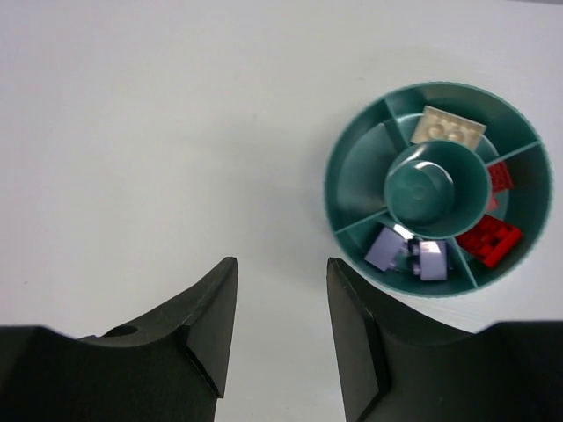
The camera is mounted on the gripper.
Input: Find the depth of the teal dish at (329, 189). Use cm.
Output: 27.3
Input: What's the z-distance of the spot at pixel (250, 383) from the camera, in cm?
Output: 37.2
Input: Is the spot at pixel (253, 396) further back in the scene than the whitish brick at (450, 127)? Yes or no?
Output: Yes.
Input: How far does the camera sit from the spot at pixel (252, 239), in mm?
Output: 368
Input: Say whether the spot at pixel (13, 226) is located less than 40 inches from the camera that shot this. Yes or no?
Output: Yes.
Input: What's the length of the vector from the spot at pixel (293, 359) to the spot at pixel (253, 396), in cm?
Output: 6.4
